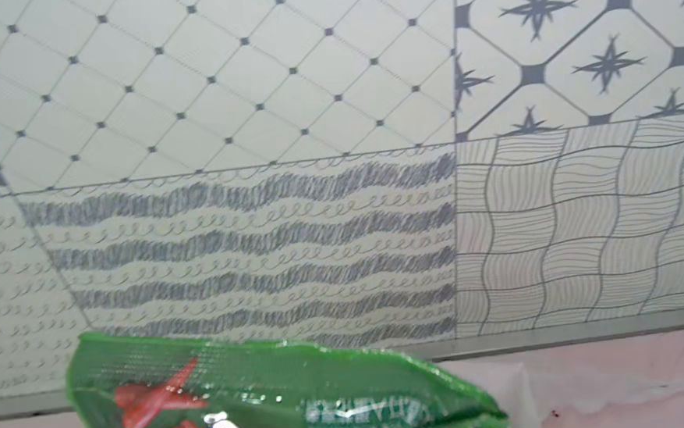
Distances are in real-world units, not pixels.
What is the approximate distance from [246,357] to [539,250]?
51.7cm

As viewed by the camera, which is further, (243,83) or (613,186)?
(613,186)

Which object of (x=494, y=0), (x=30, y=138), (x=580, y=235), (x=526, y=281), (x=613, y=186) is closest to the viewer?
(x=494, y=0)

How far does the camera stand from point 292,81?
0.444 m

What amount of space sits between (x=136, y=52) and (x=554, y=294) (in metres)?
0.499

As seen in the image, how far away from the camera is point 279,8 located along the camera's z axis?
1.339 feet

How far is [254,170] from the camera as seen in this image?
49.7 centimetres

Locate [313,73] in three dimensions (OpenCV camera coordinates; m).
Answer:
(-0.022, -0.111, 0.440)

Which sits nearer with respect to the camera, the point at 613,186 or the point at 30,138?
the point at 30,138

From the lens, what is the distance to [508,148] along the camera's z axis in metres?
0.485

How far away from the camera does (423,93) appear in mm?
451

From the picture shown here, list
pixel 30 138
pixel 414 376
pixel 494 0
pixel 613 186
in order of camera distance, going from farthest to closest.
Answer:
1. pixel 613 186
2. pixel 30 138
3. pixel 494 0
4. pixel 414 376

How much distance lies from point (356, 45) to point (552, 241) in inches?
11.86

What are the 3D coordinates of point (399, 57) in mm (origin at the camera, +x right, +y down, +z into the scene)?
(50, -123, 431)

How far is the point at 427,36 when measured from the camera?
420mm

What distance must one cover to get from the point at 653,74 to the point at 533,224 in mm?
180

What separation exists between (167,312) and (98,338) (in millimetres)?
518

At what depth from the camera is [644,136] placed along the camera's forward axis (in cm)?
48.0

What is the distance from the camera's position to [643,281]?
602 millimetres

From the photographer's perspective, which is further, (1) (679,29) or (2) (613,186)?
(2) (613,186)

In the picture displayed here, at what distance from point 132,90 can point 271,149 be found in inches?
4.79

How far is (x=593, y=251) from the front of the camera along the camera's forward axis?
0.568 meters

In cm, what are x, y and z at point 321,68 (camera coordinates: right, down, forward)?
(-1.5, -11.5, 43.7)
